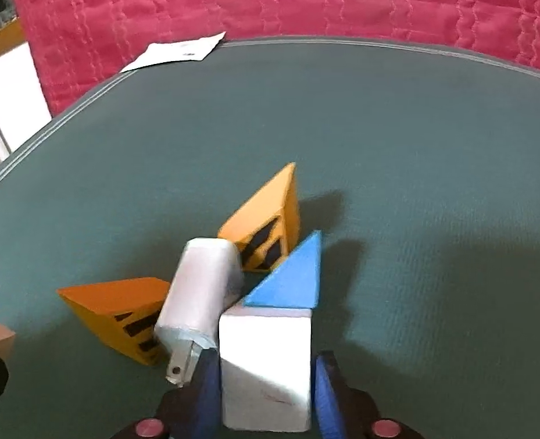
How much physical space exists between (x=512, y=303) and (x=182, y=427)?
143 millimetres

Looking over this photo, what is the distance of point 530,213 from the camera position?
17.0cm

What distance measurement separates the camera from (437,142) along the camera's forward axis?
9.02 inches

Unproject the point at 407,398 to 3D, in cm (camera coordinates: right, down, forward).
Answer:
(5.0, 6.3, 11.1)

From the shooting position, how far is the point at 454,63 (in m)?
0.361

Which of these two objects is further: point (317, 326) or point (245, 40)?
point (245, 40)

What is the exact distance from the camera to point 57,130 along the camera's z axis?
1.189 feet

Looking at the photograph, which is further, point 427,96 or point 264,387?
point 427,96

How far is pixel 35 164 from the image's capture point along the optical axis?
1.000ft

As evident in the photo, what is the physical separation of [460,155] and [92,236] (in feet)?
0.797

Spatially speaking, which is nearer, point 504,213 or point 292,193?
point 292,193

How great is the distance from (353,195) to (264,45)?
0.358 m

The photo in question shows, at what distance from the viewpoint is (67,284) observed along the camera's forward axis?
0.577ft

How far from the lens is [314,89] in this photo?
315 millimetres

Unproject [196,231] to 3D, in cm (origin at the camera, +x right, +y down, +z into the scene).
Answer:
(-4.0, 0.6, 19.1)

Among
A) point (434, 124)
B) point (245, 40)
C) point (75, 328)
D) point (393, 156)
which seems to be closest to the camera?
point (75, 328)

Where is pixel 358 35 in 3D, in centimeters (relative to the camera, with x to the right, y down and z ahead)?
(13.2, -28.0, 48.1)

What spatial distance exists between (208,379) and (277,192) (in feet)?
0.257

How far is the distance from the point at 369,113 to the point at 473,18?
0.328m

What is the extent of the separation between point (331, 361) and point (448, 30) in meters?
0.516

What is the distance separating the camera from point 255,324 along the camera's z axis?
0.111 m

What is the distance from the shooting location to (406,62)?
36.2 cm

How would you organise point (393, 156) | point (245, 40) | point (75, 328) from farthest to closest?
point (245, 40)
point (393, 156)
point (75, 328)
